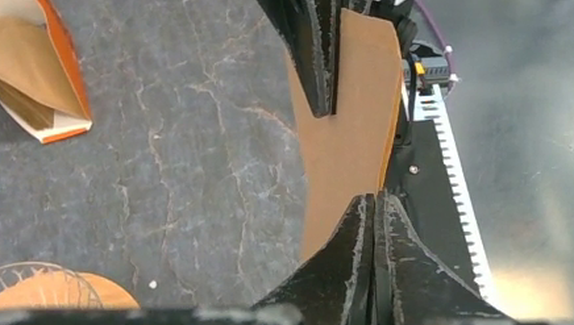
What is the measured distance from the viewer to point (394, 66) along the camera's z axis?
139 millimetres

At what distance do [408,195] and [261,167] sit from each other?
154mm

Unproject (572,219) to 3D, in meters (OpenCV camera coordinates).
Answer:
(0.294, 0.060, 0.553)

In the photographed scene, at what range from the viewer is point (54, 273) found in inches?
15.52

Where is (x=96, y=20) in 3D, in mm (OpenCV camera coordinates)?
(-219, -168, 703)

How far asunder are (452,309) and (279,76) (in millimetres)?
594

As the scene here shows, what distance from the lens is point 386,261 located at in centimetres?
9.8

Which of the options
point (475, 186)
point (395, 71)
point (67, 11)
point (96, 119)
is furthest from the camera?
point (67, 11)

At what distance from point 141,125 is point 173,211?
108 mm

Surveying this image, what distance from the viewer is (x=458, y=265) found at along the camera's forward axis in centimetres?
53.4

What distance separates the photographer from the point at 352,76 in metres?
0.17

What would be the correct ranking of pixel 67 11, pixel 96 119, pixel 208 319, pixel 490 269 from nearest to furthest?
pixel 208 319, pixel 490 269, pixel 96 119, pixel 67 11

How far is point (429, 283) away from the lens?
0.286ft

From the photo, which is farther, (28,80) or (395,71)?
(28,80)

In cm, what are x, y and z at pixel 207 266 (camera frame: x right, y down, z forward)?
(-7.0, 9.5, 54.9)

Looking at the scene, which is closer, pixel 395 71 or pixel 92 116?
pixel 395 71

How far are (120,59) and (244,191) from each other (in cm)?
22.2

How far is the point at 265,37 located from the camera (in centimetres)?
68.6

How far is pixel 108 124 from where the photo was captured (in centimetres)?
63.0

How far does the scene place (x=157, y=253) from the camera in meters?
0.56

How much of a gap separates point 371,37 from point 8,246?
506 mm

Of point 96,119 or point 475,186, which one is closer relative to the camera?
point 475,186

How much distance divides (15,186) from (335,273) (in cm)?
56.9
